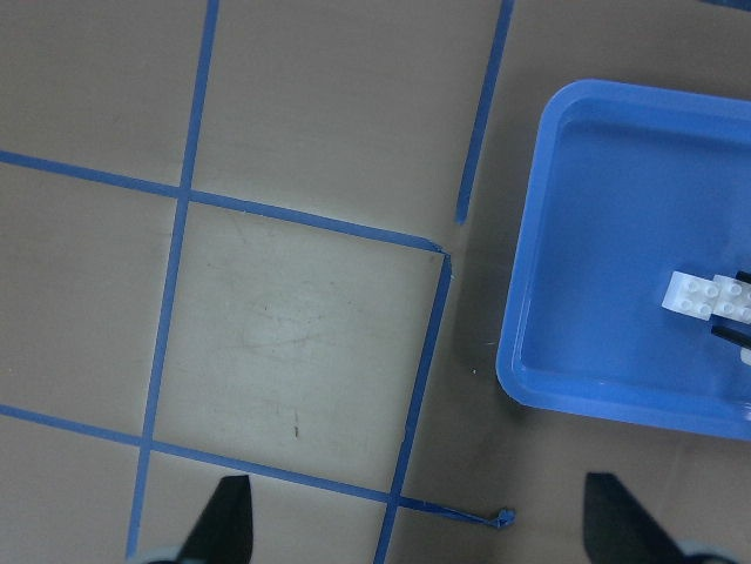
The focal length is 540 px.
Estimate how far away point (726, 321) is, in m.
0.464
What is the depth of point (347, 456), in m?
0.505
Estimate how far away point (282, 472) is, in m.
0.512
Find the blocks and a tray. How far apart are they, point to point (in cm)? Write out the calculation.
Blocks: at (711, 299), depth ~ 44.5 cm
Tray: at (528, 375), depth ~ 47.4 cm
Gap in the image plane ~ 15.8 cm
Depth gap = 47.4 - 44.5 = 2.9 cm
Straight-line distance = sqrt(gap in the image plane**2 + depth gap**2) = sqrt(15.8**2 + 2.9**2) = 16.1 cm
